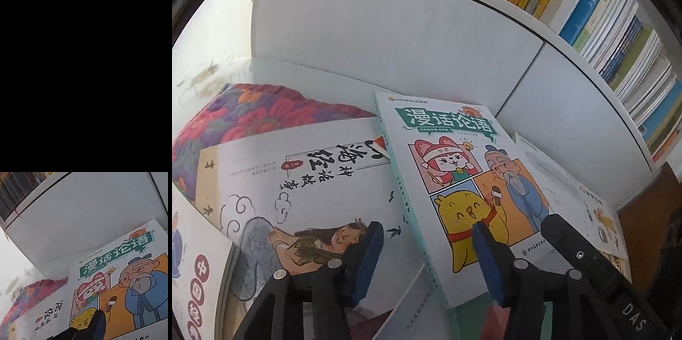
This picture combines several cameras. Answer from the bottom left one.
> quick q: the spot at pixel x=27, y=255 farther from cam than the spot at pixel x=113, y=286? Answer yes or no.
yes
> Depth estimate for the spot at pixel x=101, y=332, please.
10.2 cm
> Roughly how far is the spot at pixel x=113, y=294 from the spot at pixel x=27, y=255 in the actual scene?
47.0 cm
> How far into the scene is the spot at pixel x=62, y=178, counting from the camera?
29.8 cm
